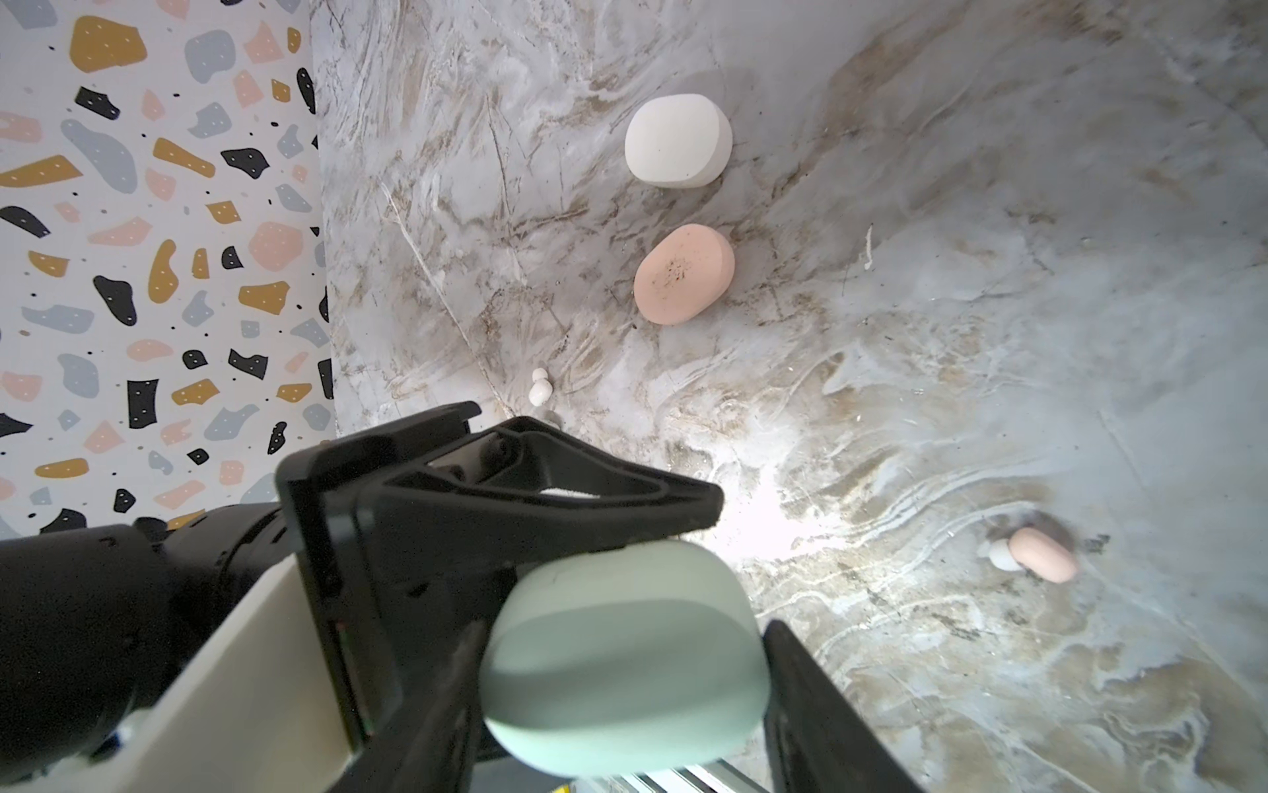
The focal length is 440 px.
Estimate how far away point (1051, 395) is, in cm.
18.0
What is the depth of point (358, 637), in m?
0.107
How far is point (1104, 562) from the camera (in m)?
0.177
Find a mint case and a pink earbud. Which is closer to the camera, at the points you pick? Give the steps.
Mint case: pixel (625, 672), depth: about 8.2 cm
Pink earbud: pixel (1041, 556), depth: about 17.8 cm
Depths: 8.2 < 17.8
Closer: mint case
